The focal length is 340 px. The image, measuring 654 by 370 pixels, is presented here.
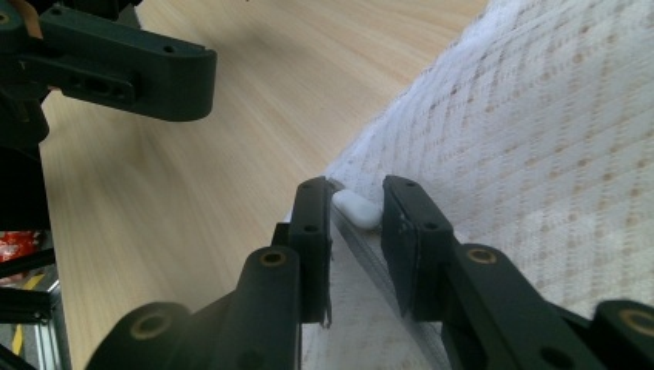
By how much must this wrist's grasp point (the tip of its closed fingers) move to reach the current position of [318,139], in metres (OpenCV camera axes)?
(-0.012, -0.026, 0.033)

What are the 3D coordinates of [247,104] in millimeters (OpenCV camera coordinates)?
(-41, -42, 175)

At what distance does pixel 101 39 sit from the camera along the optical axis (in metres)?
0.078

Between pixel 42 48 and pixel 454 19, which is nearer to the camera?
pixel 42 48

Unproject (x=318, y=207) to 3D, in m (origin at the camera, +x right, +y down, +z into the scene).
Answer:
(-0.002, 0.005, 0.081)

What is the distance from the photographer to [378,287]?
0.100 metres

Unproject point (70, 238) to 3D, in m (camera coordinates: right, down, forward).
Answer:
(-0.152, 0.032, 0.197)

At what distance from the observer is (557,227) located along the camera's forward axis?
0.303ft

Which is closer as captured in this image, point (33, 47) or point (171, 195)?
point (33, 47)

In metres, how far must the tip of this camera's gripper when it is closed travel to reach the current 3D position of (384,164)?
0.020

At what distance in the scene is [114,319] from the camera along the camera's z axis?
15.6cm

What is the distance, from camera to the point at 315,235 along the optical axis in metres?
0.070

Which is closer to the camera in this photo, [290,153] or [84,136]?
[290,153]

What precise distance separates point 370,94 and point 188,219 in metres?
0.103

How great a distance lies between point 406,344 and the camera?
8.6cm

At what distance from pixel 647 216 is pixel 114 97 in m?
0.139

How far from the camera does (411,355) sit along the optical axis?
8.3 centimetres

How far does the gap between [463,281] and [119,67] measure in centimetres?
9.2

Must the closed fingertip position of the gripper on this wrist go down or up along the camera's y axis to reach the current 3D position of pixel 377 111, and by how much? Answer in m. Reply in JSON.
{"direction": "up", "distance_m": 0.037}

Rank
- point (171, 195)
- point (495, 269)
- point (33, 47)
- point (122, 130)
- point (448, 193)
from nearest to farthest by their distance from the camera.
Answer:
point (495, 269), point (33, 47), point (448, 193), point (171, 195), point (122, 130)

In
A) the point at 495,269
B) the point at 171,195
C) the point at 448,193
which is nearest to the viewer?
the point at 495,269

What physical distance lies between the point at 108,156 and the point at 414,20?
19.7 cm

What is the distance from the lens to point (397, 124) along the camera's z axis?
128 millimetres

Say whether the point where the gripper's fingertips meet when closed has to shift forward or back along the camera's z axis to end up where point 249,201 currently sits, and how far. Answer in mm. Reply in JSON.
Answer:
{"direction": "forward", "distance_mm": 36}

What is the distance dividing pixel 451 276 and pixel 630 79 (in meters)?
0.077

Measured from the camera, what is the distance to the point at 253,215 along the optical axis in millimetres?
145

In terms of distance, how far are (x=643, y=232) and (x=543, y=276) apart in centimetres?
2.5
